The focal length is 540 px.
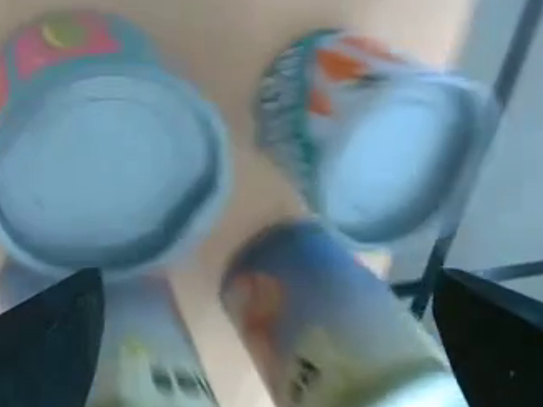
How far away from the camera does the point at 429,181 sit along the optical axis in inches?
7.68

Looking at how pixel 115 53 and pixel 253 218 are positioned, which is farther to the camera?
pixel 253 218

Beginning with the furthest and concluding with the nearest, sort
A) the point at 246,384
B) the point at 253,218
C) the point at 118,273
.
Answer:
the point at 246,384, the point at 253,218, the point at 118,273

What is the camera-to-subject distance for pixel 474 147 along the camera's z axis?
0.19m

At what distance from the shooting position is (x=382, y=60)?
182 millimetres

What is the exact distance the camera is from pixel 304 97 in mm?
186

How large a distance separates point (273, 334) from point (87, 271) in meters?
0.13

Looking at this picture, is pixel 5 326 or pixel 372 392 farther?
pixel 372 392

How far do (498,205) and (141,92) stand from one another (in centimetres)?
189.5

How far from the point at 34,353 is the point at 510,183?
1.93 meters

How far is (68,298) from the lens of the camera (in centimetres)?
8.6

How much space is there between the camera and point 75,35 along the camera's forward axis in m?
0.15

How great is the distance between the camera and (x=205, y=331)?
270 millimetres

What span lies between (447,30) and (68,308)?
0.20 m

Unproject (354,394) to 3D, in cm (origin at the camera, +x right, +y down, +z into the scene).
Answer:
(2.7, 6.3, 18.2)

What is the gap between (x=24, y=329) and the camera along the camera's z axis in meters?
0.07

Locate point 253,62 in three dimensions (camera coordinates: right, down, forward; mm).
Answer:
(-7, -53, 203)

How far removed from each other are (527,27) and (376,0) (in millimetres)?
1493

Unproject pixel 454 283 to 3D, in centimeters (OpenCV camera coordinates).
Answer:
(3.5, 1.5, 10.7)

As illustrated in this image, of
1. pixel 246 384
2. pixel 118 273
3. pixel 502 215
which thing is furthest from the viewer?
pixel 502 215

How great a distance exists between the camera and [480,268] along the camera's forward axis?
6.631 feet

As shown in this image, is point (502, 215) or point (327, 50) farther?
point (502, 215)

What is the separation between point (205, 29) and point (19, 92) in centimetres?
7.9
